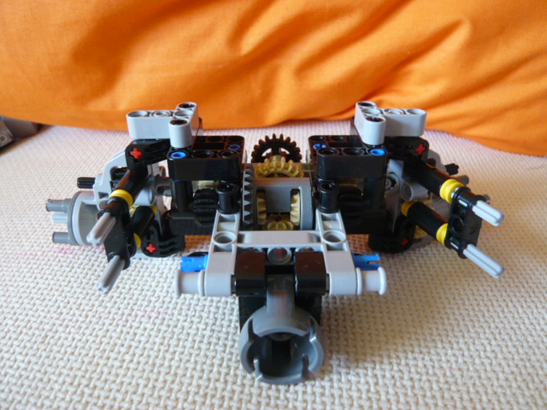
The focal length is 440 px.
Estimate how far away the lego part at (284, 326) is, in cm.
12.1
